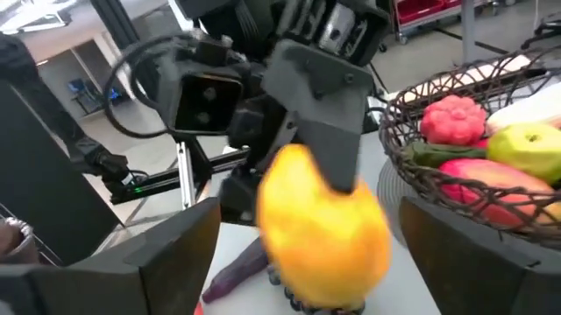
the spot at pixel <195, 209> / the orange near <324, 228> distance: 0.051 m.
the orange near <324, 228> distance from viewpoint: 0.112 m.
the spot at pixel <254, 129> observed depth: 0.200 m.
lens-to-spot at pixel <265, 284> distance: 0.351 m.
